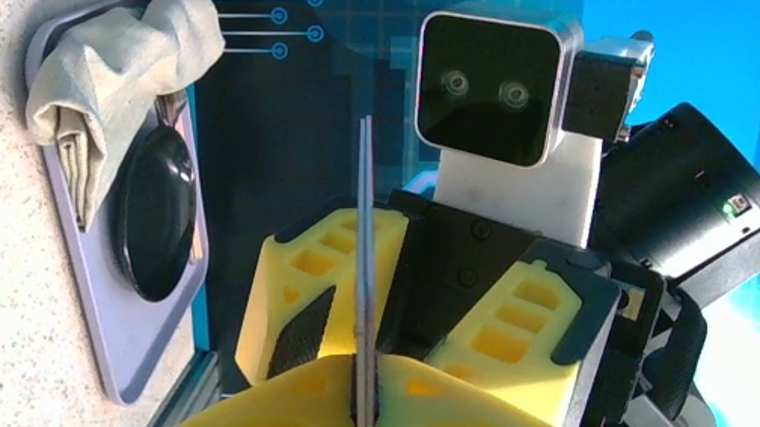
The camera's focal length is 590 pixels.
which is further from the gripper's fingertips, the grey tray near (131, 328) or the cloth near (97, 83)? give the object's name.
grey tray
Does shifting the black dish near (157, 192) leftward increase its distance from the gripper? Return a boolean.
True
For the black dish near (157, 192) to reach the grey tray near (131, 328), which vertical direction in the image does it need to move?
down
